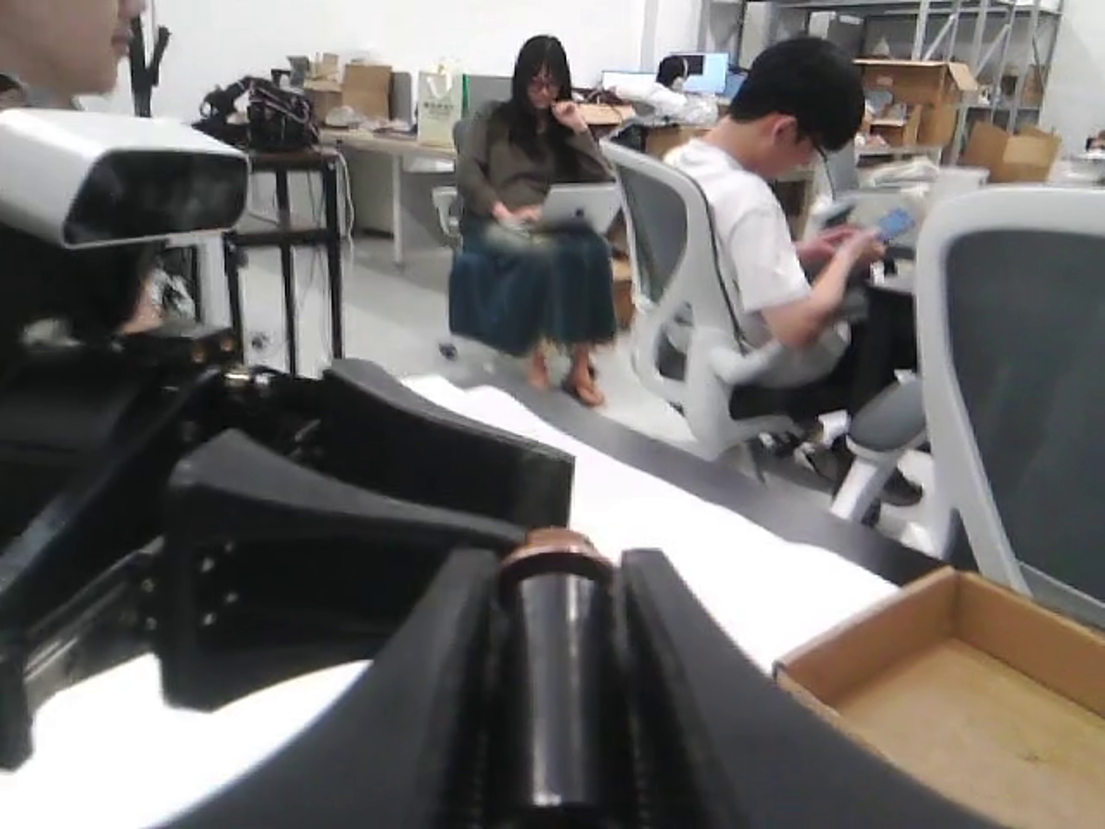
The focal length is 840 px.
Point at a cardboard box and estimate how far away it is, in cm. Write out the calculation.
Pixel: (1022, 156)
Edges: (965, 148), (1054, 161)
Size in pixels = √((1054 − 965)² + (161 − 148)²) = 90 px
Real size ≈ 55.4 cm
Distance = focal length × real size ÷ size in pixels = 840 × 55.4 ÷ 90 = 517.1 cm
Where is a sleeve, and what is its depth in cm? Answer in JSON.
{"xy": [473, 185], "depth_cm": 320.9}
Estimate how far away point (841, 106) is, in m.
1.68
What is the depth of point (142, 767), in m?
0.38
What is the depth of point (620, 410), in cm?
301.1
